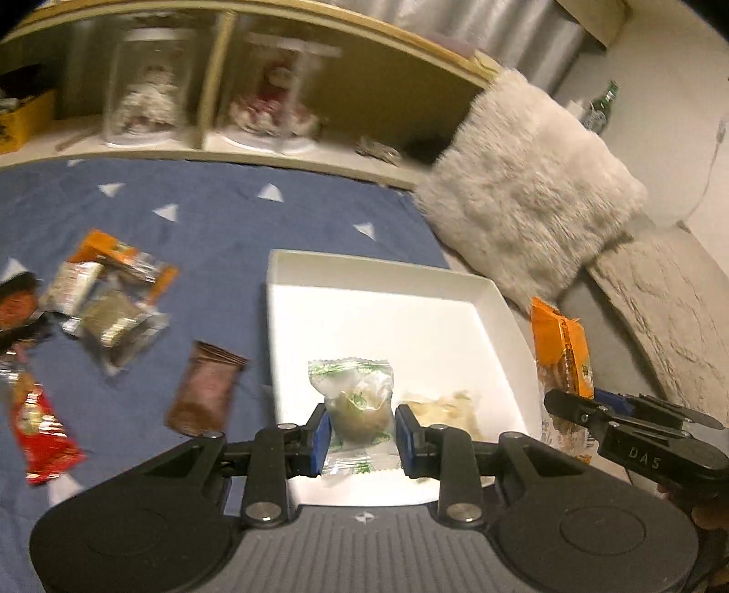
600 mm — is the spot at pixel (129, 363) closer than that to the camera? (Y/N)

Y

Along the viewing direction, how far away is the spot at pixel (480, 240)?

Approx. 54.7 cm

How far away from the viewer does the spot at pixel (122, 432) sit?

Approx. 22.9 cm

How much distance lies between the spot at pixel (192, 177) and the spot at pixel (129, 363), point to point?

Approx. 31.5 cm

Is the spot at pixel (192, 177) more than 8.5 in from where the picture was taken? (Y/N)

Y

